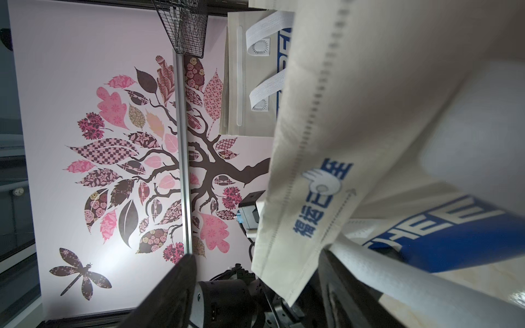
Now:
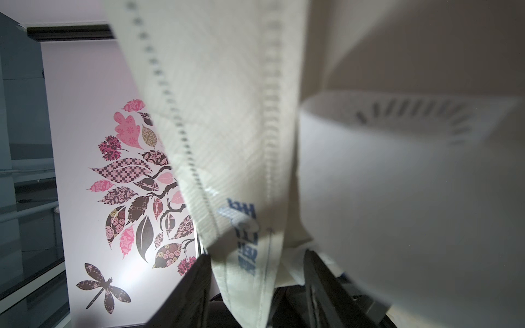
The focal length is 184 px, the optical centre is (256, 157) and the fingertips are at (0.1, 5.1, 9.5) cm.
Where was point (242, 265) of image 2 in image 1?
[298, 229]
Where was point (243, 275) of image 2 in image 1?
[294, 238]
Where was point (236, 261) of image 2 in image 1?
[292, 225]
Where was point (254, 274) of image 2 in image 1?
[311, 235]
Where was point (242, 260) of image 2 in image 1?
[300, 223]
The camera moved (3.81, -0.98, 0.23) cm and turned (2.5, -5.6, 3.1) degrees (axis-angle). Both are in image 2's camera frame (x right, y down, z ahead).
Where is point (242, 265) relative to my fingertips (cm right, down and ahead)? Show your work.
Match in image 1: (298, 229)
Lens distortion: small
With the camera's turn undone = (298, 229) rotated by (-2.5, 5.6, -3.1) degrees = (323, 238)
Disparity in x = 323 − 242 = 81 px
Pixels from centre = 323 − 256 = 67 px
Depth = (focal length × move right − pixels from centre × move ahead) ÷ disparity = (184 × 3.81 − 67 × 0.23) ÷ 81 = (701.04 − 15.41) ÷ 81 = 685.63 ÷ 81 = 8.5 cm
Right of the camera ≈ -0.6 cm
Down from the camera ≈ 4.6 cm
Offset = (right, down, depth) − fingertips = (-0.6, 4.6, 8.5) − (0.1, 5.1, 9.5) = (-0.7, -0.5, -1.0) cm
Would closing now pinch that exact spot? yes
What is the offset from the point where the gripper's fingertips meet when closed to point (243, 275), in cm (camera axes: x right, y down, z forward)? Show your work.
Match in image 1: (294, 238)
Lens distortion: small
With the camera's turn undone = (294, 238) rotated by (-2.5, 5.6, -3.1) degrees = (319, 247)
Disparity in x = 319 − 243 = 76 px
Pixels from centre = 319 − 256 = 63 px
Depth = (focal length × move right − pixels from centre × move ahead) ÷ disparity = (184 × 3.81 − 63 × 0.23) ÷ 76 = (701.04 − 14.49) ÷ 76 = 686.55 ÷ 76 = 9.0 cm
Right of the camera ≈ -0.6 cm
Down from the camera ≈ 5.4 cm
Offset = (right, down, depth) − fingertips = (-0.6, 5.4, 9.0) − (0.1, 5.1, 9.5) = (-0.7, 0.3, -0.5) cm
Would closing now pinch that exact spot? yes
